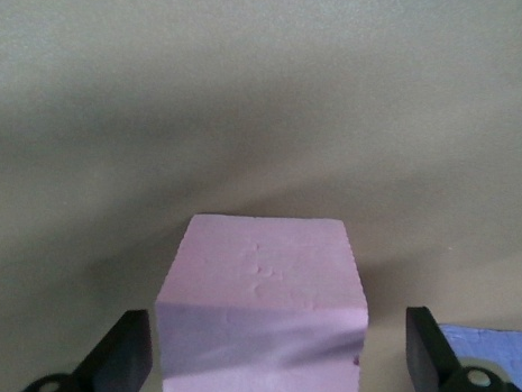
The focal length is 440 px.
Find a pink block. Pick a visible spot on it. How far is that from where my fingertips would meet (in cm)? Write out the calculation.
Where the fingertips would meet: at (279, 313), depth ≈ 16.4 cm
Pink block: at (262, 310), depth ≈ 12.7 cm
Forward = object depth - fingertip depth = 12.7 - 16.4 = -3.7 cm
Right of the fingertips ≈ -0.3 cm
Down from the fingertips ≈ -1.4 cm
Total distance = sqrt(forward^2 + right^2 + down^2) = sqrt((-3.7)^2 + (-0.3)^2 + (-1.4)^2) = 4.0 cm
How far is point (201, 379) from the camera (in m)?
0.132
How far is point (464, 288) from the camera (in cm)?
19.5
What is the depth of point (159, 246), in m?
0.183
